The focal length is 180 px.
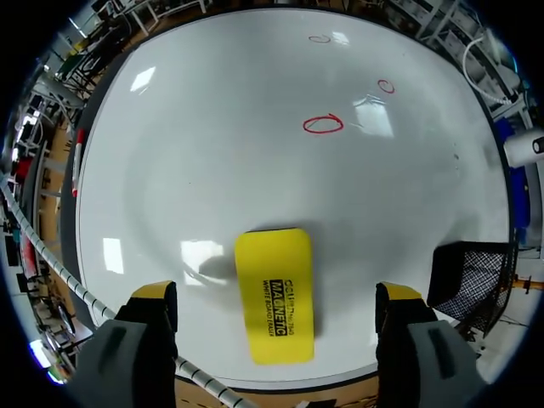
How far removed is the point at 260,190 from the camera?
14.1 cm

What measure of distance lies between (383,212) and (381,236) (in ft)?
0.072

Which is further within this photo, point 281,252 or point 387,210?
point 387,210

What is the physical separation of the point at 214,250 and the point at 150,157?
11.7 cm

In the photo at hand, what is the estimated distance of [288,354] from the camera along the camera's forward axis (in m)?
0.101

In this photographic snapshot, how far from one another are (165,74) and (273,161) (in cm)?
21.3

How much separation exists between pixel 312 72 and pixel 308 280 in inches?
8.03

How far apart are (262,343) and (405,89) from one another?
1.060ft

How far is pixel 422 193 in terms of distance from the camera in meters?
0.140

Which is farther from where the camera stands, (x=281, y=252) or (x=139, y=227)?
(x=139, y=227)

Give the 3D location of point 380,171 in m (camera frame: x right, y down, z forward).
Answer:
(0.096, -0.034, 0.143)

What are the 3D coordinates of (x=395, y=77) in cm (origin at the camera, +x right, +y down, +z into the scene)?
(16.6, -18.2, 15.7)

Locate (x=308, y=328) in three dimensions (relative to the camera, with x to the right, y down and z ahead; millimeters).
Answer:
(23, 85, 104)

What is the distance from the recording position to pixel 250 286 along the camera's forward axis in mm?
109

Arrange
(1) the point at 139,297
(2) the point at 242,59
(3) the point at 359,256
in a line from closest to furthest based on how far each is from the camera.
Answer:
1. (1) the point at 139,297
2. (3) the point at 359,256
3. (2) the point at 242,59

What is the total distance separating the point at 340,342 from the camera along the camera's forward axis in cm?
12.7

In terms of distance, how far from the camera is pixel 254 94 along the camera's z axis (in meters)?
0.151

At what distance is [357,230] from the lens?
5.41 inches

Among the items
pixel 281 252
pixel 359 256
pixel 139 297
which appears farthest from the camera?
pixel 359 256

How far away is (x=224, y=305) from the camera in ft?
0.432

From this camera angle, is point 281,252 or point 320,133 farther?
point 320,133

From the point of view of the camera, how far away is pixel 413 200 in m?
0.140

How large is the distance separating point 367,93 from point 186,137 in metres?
0.199
